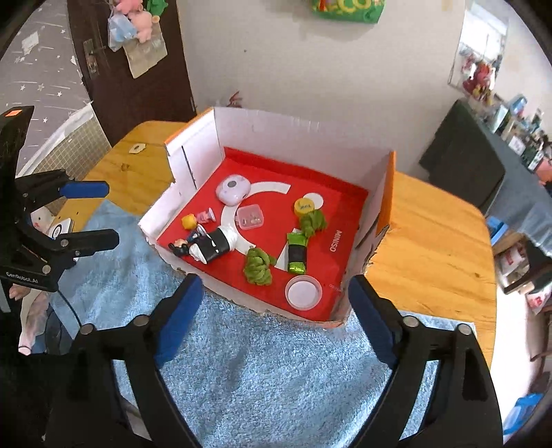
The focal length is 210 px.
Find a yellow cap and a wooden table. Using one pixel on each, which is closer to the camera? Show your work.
Yellow cap: at (304, 207), depth ≈ 28.6 cm
Wooden table: at (435, 241), depth ≈ 26.0 cm
Depths: 26.0 < 28.6
Closer to the camera: wooden table
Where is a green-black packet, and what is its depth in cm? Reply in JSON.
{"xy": [297, 252], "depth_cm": 24.8}
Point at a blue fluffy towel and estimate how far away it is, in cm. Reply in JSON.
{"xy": [262, 365], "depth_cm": 18.6}
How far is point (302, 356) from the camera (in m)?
0.185
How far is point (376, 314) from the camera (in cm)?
7.5
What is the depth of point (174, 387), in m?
0.170
